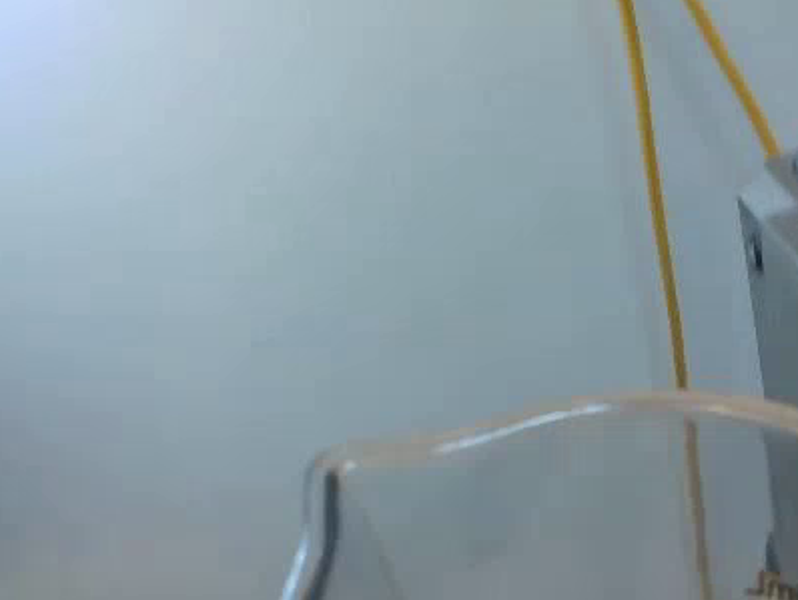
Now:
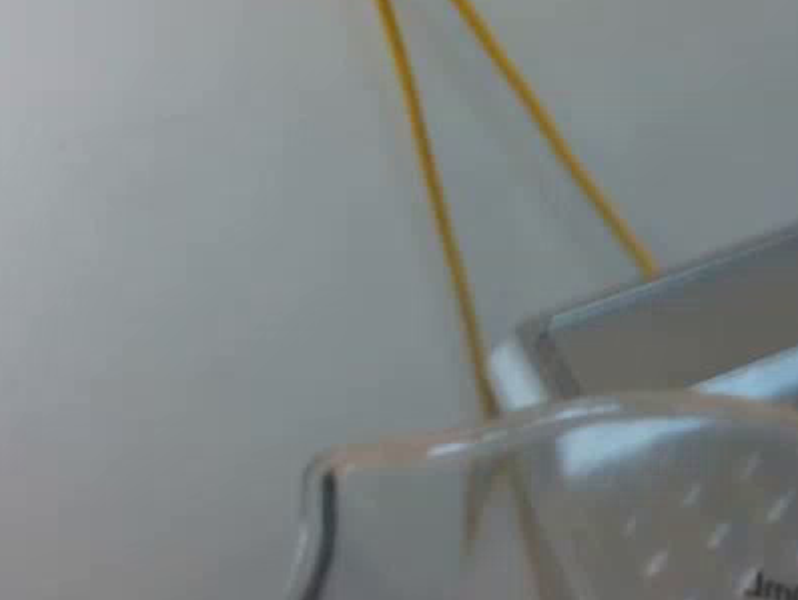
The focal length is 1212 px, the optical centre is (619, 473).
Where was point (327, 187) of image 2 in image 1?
[554, 179]
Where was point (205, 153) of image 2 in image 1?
[450, 139]
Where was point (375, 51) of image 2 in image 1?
[612, 54]
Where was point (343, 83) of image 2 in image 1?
[580, 82]
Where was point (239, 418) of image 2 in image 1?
[449, 391]
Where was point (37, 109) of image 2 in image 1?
[310, 88]
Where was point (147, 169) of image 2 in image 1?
[398, 149]
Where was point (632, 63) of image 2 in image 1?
out of view
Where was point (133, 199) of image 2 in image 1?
[382, 176]
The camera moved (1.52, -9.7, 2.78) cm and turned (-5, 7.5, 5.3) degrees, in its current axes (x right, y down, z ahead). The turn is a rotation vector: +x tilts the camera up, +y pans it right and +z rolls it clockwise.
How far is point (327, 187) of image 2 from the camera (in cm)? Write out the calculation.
Same point in image 1: (554, 179)
Lens distortion: small
Corrected for the turn = (554, 179) rotated by (5, -7.5, -5.3) degrees = (356, 73)
Parallax in y = 73 - 187 = -114 px
Pixels from centre = 73 - 473 = -400 px
Depth = (focal length * move down - pixels from centre * move ahead) / parallax = (1212 * (-9.7) - (-400) * 2.78) / (-114) = (-11756.4 - (-1112)) / (-114) = -10644.4 / (-114) = 93.4 cm
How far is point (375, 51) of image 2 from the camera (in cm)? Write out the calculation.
Same point in image 1: (612, 54)
Lens distortion: small
Corrected for the turn = (612, 54) rotated by (5, -7.5, -5.3) degrees = (404, -64)
Parallax in y = -64 - 51 = -115 px
Pixels from centre = -64 - 473 = -537 px
Depth = (focal length * move down - pixels from centre * move ahead) / parallax = (1212 * (-9.7) - (-537) * 2.78) / (-115) = (-11756.4 - (-1492.86)) / (-115) = -10263.54 / (-115) = 89.2 cm
